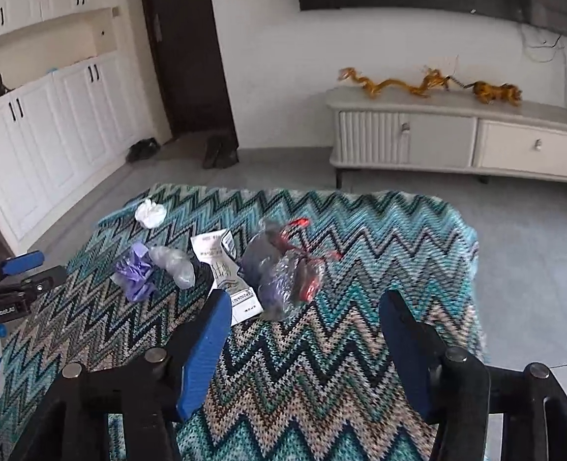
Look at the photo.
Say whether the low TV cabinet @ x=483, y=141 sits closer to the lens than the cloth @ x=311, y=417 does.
Nope.
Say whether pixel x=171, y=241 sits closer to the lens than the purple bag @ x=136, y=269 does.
Nope.
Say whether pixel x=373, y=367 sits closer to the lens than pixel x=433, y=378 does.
Nope.
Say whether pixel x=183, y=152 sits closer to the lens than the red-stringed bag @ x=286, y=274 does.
Nope.
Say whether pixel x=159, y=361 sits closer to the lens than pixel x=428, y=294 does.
Yep.
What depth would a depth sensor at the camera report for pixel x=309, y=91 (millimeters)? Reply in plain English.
Maybe 1390 mm.
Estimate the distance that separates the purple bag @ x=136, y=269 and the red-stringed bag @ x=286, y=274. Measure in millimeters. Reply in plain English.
roughly 198 mm
